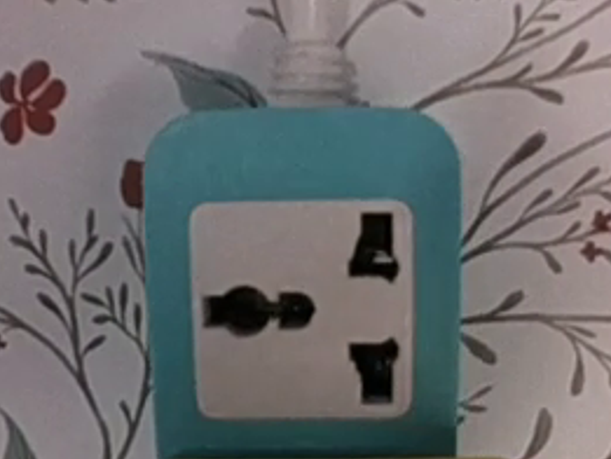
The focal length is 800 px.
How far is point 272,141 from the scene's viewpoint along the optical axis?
11.8cm

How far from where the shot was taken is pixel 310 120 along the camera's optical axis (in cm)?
11.8

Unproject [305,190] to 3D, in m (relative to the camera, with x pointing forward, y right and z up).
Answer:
(0.118, 0.000, 0.006)

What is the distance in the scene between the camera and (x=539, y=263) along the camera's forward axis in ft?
0.483

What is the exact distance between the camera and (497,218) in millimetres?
148

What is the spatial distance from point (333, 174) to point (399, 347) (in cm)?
2.8

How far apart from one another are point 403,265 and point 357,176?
15 millimetres

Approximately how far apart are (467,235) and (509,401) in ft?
0.110

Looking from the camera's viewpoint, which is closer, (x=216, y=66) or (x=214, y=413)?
(x=214, y=413)

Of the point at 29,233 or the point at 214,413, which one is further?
the point at 29,233

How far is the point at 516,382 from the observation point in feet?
0.489

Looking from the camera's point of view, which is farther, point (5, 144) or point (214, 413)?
point (5, 144)

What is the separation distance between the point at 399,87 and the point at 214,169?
0.047m

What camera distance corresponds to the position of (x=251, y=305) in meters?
0.120

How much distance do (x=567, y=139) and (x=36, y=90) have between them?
10.6 cm

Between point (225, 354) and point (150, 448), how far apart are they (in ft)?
0.166

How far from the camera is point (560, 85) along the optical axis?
145mm

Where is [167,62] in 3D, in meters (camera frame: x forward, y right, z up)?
(0.154, -0.027, 0.033)

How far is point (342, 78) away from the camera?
146mm

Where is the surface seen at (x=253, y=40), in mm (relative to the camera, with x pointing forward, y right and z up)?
(151, -10, 36)

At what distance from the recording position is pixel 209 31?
15.2 centimetres
